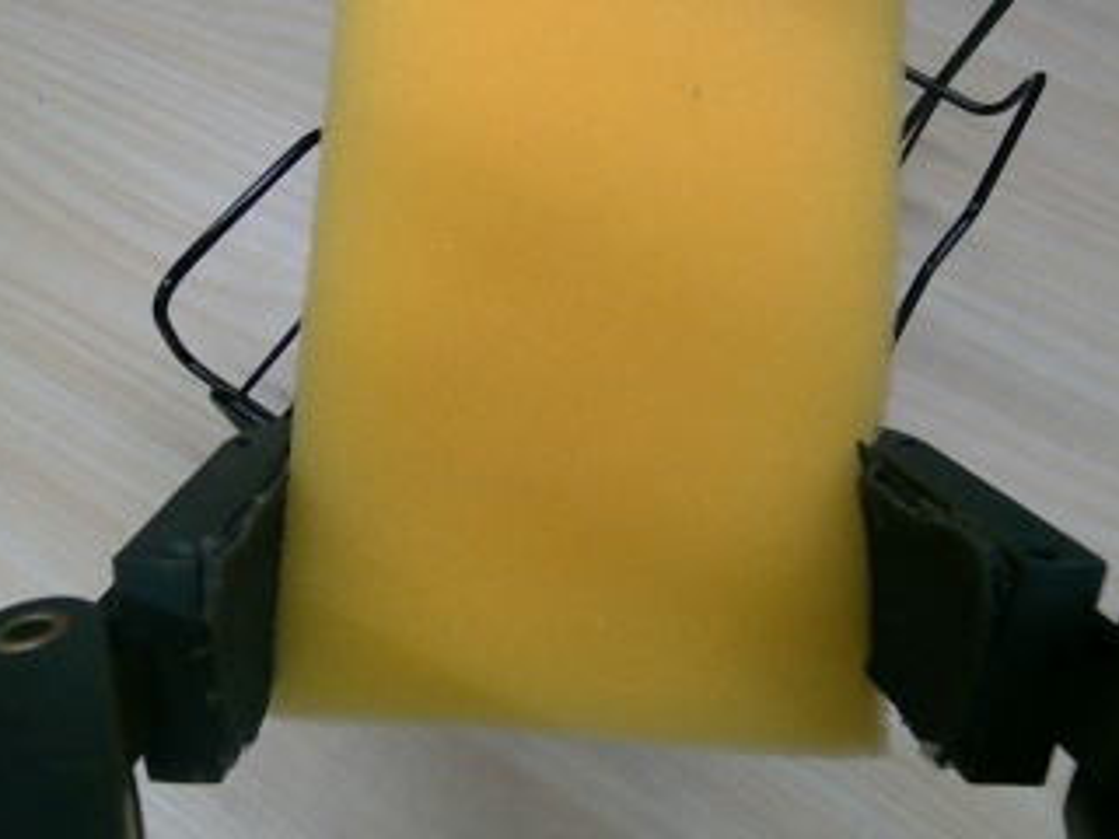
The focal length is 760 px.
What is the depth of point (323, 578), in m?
0.086
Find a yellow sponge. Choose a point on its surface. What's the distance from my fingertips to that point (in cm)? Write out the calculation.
Where the fingertips would meet: pixel (558, 463), depth ≈ 11.2 cm
Yellow sponge: pixel (599, 305), depth ≈ 8.8 cm
Ahead = object depth − fingertip depth = 8.8 − 11.2 = -2.4 cm
Right of the fingertips ≈ 0.3 cm
Down from the fingertips ≈ -2.0 cm
Distance = √(ahead² + right² + down²) = √((-2.4)² + 0.3² + (-2.0)²) = 3.1 cm
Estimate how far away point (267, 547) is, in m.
0.081
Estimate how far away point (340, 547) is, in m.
0.086
